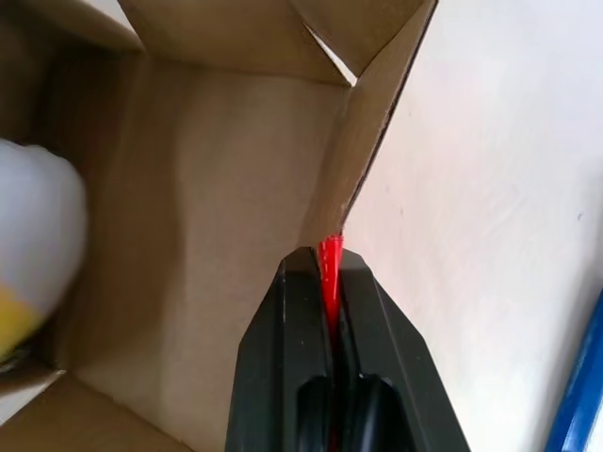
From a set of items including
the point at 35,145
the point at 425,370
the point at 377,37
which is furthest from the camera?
the point at 35,145

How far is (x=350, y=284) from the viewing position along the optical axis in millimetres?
70

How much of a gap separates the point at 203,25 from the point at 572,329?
0.670 feet

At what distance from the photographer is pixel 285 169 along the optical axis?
5.88 inches

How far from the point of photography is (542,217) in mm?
173

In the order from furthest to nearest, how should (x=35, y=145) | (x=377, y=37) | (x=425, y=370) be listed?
(x=35, y=145)
(x=377, y=37)
(x=425, y=370)

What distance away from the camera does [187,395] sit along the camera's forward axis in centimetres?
14.9

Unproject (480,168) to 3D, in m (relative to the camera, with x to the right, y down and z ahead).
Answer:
(0.085, -0.026, 0.174)

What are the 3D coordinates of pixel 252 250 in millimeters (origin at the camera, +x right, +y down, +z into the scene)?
(-18, 11, 150)

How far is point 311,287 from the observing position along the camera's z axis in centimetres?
7.0

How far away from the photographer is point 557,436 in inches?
6.50

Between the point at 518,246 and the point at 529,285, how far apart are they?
0.063 feet

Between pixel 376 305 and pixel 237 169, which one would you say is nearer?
pixel 376 305

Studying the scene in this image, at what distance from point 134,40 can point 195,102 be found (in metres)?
0.035

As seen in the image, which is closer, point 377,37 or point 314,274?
point 314,274

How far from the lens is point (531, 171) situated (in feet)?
0.567

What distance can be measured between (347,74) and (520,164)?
9.5 cm

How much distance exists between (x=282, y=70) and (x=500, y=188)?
0.372 feet

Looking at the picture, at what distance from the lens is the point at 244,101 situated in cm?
15.5

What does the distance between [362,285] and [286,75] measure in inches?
4.28

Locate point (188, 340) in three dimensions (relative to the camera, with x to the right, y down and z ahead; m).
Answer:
(-0.044, 0.047, 0.150)

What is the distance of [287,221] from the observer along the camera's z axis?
14.8cm
